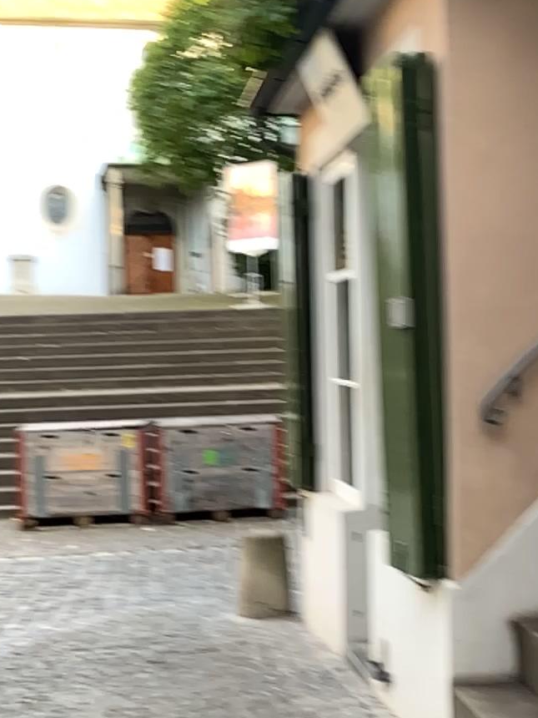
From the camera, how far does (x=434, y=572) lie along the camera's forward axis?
4175 mm

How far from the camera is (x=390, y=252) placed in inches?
172

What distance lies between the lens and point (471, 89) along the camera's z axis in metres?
4.20

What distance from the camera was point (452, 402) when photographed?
4.18m
